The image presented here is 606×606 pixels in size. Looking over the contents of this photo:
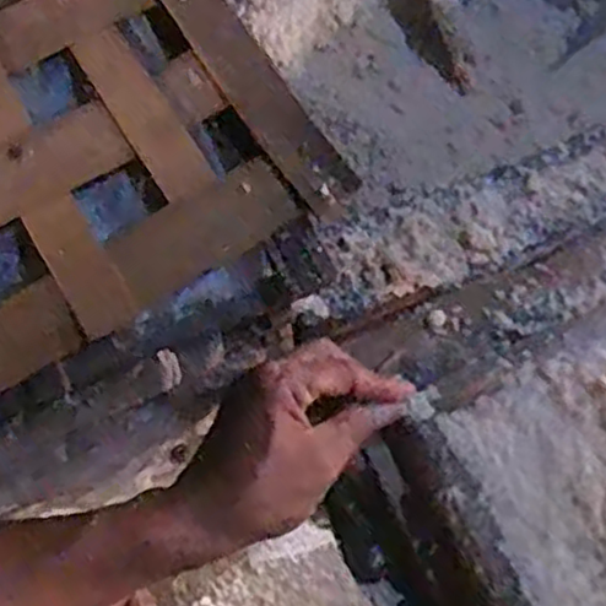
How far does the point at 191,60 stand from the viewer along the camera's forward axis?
1.461 ft

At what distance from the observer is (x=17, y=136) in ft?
1.378

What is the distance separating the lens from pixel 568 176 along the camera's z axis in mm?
708

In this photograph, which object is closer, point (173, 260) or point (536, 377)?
point (173, 260)

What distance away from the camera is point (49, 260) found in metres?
0.414

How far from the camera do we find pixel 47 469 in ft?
1.426

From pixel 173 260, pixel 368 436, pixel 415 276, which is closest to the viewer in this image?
pixel 173 260

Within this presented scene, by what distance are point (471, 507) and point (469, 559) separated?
0.027 m

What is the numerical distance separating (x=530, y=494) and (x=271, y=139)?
9.26 inches

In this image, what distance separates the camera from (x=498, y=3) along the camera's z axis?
3.336 feet

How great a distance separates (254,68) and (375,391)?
19.5 cm

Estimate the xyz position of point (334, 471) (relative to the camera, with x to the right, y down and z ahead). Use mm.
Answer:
(12, 86, 459)

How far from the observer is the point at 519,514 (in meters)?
0.486

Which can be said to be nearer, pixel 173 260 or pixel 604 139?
pixel 173 260

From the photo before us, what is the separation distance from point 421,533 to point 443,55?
62.2 cm

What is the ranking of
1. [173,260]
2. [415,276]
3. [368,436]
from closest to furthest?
[173,260]
[368,436]
[415,276]

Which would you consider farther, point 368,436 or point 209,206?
point 368,436

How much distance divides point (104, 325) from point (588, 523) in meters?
0.275

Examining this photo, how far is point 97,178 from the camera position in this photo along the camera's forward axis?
0.428 meters

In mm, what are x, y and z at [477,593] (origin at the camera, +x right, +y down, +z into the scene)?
(85, 148, 481)

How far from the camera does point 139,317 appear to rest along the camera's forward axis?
0.414 metres

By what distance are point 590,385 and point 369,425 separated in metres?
0.124

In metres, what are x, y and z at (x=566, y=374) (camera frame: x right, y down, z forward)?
(0.142, 0.036, 0.511)
